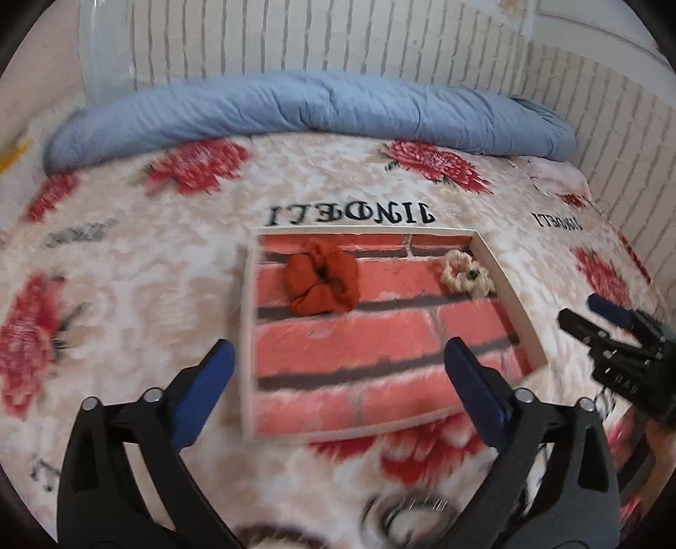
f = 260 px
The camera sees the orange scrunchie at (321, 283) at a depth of 26.4 centimeters.
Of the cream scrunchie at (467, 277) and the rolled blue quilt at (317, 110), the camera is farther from the rolled blue quilt.
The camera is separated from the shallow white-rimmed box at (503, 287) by 31.5 centimeters.
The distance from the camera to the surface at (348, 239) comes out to 34.7 centimeters.
